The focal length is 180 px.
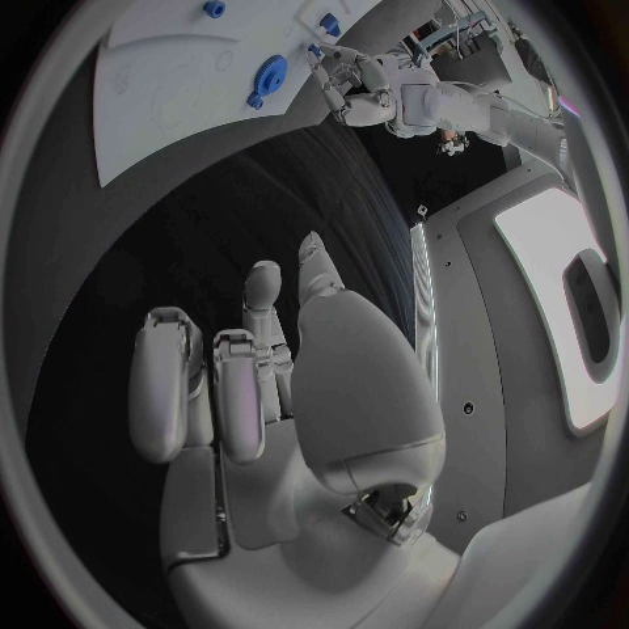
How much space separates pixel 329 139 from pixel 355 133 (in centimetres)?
105.2

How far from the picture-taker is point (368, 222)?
4.741 feet

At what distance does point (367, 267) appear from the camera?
125.6 centimetres

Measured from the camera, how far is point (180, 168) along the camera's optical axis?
0.593 feet

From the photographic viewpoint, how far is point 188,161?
0.187m

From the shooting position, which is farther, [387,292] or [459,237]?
[459,237]

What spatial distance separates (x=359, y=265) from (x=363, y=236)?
10.31 inches

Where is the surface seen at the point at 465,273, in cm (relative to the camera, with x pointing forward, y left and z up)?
(160.8, -188.7, 38.9)

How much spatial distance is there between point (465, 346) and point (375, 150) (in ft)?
8.039

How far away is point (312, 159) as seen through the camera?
3.238ft

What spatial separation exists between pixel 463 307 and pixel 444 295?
0.980 ft

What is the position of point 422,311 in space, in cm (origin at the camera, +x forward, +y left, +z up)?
(196.3, -143.1, 2.2)

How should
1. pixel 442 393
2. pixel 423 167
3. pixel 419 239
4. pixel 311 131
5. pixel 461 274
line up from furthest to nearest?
1. pixel 419 239
2. pixel 423 167
3. pixel 461 274
4. pixel 442 393
5. pixel 311 131

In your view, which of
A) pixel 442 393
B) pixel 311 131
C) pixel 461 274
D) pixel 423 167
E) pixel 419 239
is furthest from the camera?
pixel 419 239

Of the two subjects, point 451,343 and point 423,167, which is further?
point 423,167

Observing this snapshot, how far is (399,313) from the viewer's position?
62.72 inches

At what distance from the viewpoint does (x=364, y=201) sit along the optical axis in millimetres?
1482

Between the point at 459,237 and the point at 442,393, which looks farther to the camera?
the point at 459,237

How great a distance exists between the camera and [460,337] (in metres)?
1.405

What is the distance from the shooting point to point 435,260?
2.103 metres

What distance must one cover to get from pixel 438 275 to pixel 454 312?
566 mm

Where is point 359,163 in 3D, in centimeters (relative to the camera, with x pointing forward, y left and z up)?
(162.6, -55.1, 132.6)

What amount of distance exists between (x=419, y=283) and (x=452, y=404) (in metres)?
1.432
